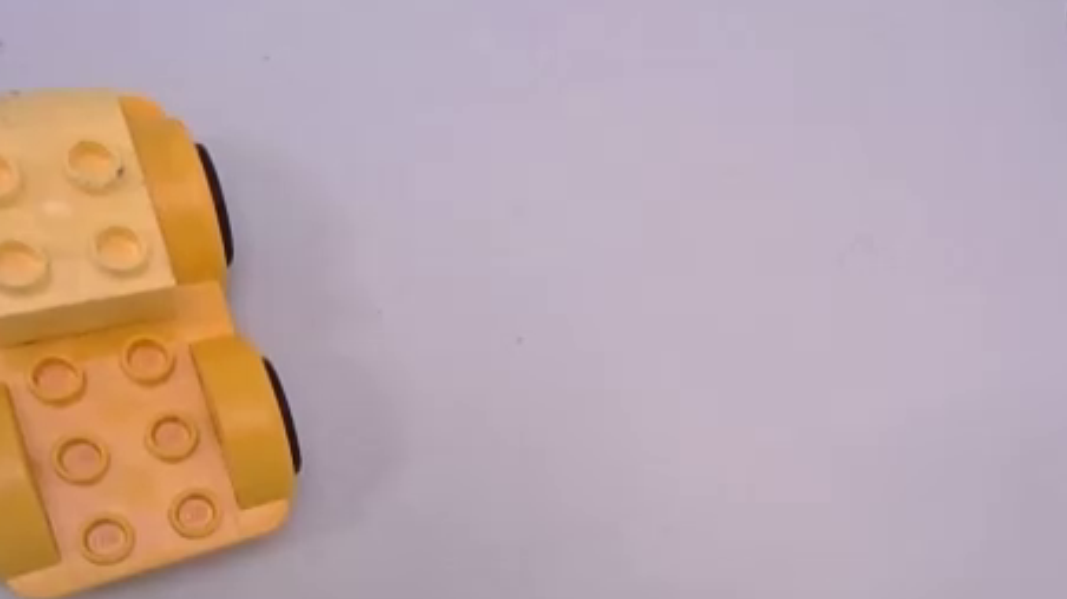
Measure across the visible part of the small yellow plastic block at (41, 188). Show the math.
True span ~ 4.3 cm
Edge pixels: (12, 94), (85, 328)
Apparent span = sqrt((85 - 12)**2 + (328 - 94)**2) = 245 px
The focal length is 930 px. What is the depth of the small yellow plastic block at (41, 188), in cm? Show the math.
Depth = focal length * true span / apparent span = 930 * 4.3 / 245 = 16.3 cm
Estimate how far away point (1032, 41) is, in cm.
36.2
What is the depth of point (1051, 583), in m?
0.314
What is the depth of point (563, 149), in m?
0.255
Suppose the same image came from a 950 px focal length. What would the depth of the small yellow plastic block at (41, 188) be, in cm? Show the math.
Depth = focal length * true span / apparent span = 950 * 4.3 / 245 = 16.7 cm
